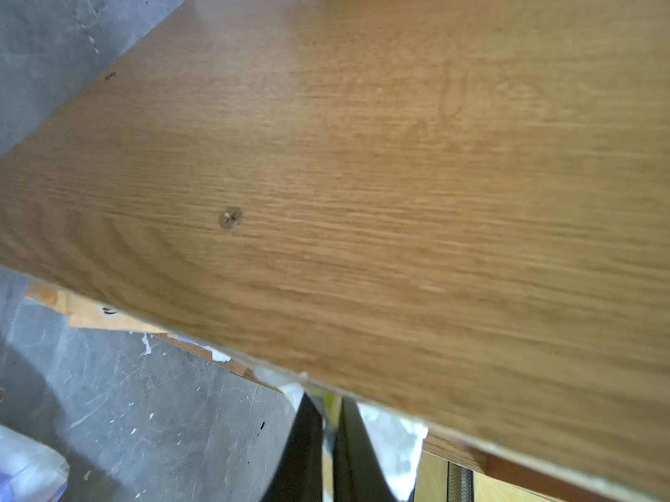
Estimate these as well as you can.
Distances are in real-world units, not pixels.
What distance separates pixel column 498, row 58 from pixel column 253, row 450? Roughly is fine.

I get 58cm.

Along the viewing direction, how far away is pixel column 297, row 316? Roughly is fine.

Pixel column 297, row 316 sits about 7cm away.

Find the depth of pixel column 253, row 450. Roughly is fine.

Approximately 49cm.

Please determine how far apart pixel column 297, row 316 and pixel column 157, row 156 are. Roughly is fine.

Best guess: 10cm.

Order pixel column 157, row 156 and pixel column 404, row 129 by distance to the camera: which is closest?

I'd say pixel column 404, row 129.

